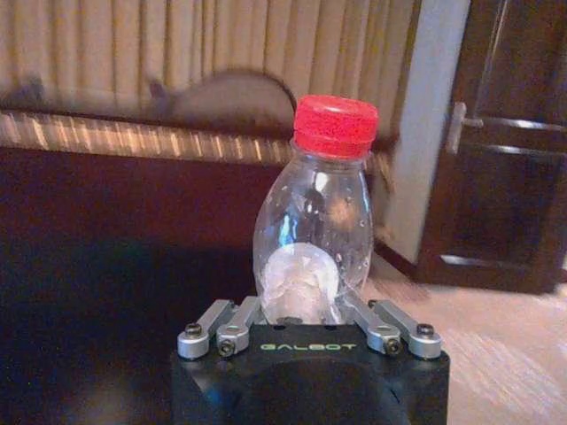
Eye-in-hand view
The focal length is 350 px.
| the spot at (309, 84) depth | 2449 mm |
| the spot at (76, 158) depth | 360 mm |
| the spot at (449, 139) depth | 1765 mm |
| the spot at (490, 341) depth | 1471 mm |
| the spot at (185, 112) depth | 1820 mm |
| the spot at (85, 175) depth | 367 mm |
